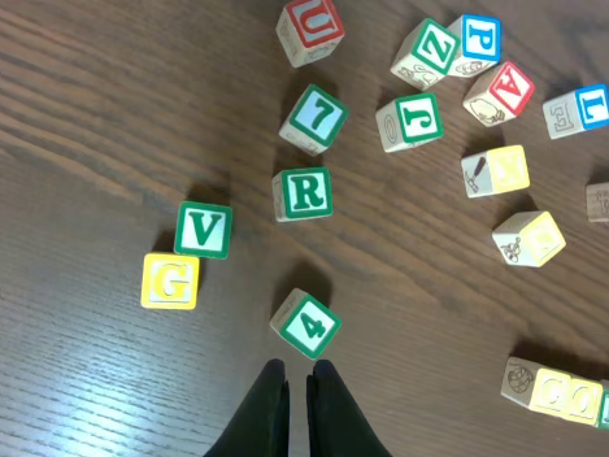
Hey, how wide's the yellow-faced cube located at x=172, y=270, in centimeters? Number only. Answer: 3.0
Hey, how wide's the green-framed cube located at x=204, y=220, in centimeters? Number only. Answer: 3.1
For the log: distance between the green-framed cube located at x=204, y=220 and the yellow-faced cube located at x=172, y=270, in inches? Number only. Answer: 1.3
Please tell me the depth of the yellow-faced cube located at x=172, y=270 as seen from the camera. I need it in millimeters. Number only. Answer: 237
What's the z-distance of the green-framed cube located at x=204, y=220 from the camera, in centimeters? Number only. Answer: 24.2
